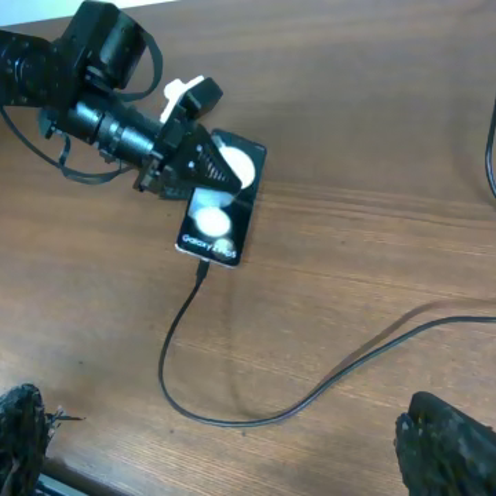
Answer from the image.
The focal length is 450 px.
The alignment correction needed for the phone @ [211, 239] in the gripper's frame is 0.020 m to the left and 0.126 m down.
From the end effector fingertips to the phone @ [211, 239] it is 0.400 m.
